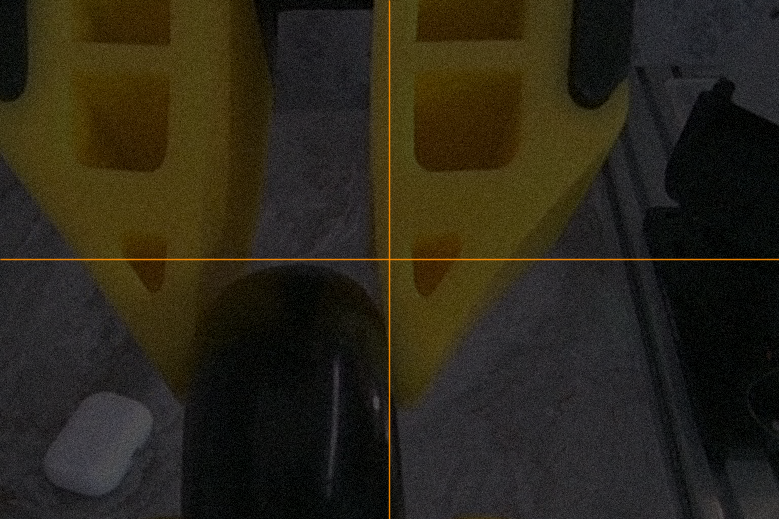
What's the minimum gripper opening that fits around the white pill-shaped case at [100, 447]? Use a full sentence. The span of the white pill-shaped case at [100, 447] from edge to edge is 44 millimetres.
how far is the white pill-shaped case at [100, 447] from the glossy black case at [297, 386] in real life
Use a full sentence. Measured point to point, the glossy black case at [297, 386] and the white pill-shaped case at [100, 447] are 382 millimetres apart.
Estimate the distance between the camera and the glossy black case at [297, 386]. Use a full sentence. The camera is separated from the glossy black case at [297, 386] by 67 millimetres.
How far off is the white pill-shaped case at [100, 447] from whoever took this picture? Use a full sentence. Measured from the camera, the white pill-shaped case at [100, 447] is 423 millimetres away.
